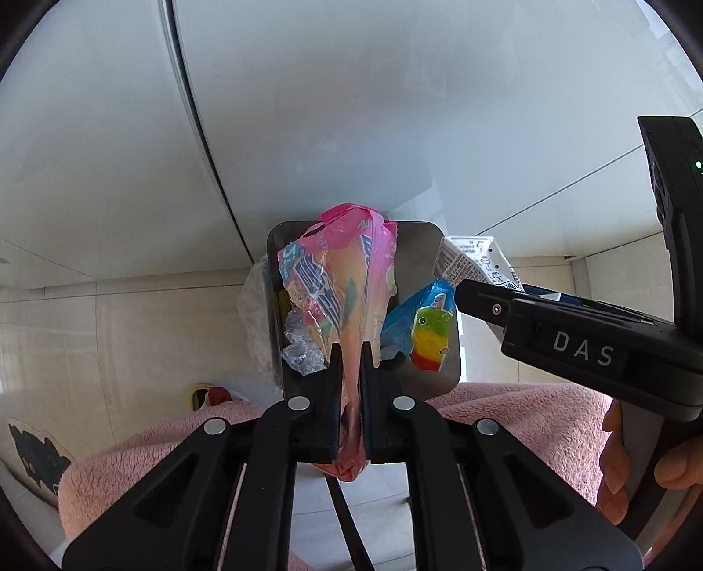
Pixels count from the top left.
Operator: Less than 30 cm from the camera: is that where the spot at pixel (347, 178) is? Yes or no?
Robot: Yes
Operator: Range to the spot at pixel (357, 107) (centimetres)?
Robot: Its depth is about 13.1 cm.
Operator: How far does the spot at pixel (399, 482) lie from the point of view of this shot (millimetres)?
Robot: Around 541 mm.
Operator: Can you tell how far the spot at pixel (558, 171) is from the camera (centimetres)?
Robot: I'd estimate 19.8 cm.
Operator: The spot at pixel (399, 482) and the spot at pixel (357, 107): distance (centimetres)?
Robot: approx 74.1 cm
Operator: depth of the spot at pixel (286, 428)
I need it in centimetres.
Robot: I'd say 6.3 cm.
